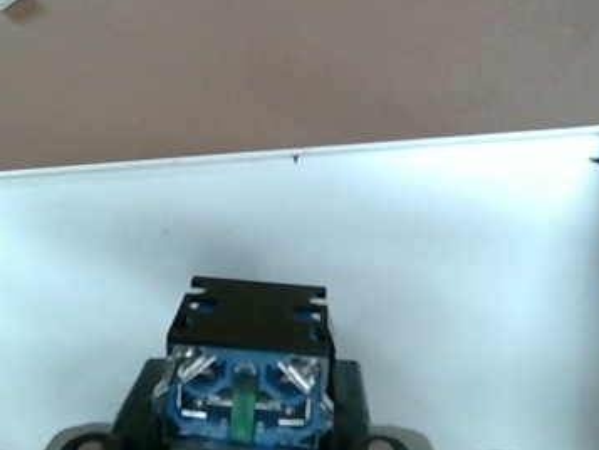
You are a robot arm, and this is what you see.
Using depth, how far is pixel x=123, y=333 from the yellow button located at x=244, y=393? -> 10.9 centimetres
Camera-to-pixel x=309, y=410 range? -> 13.6 centimetres
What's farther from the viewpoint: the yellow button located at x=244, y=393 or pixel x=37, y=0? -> pixel x=37, y=0
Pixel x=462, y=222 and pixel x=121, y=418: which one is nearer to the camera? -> pixel x=121, y=418
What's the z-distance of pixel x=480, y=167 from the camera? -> 19.3 centimetres
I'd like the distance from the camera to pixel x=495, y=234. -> 19.8 centimetres
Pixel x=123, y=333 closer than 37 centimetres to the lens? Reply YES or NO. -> YES
